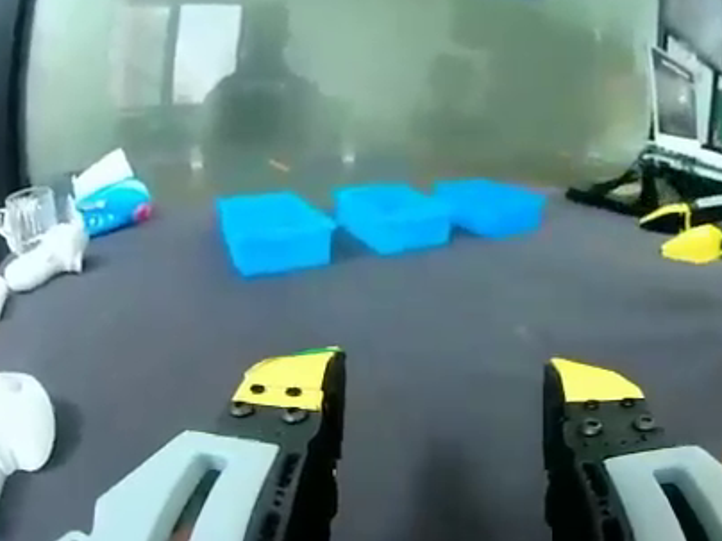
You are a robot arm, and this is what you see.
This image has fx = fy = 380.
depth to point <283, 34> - 56.6cm
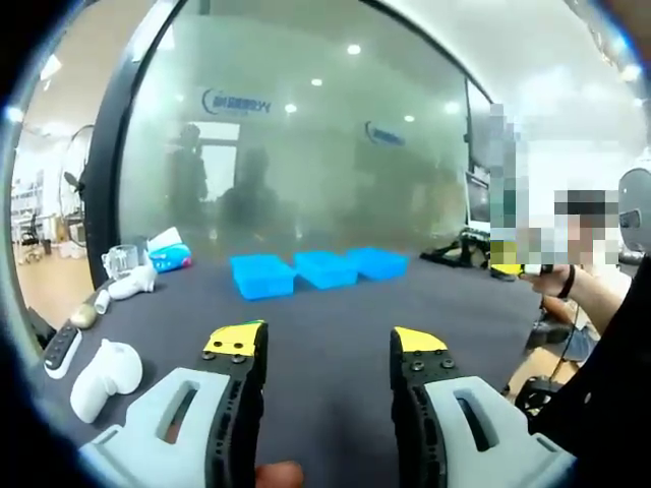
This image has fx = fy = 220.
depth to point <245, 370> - 6.2cm
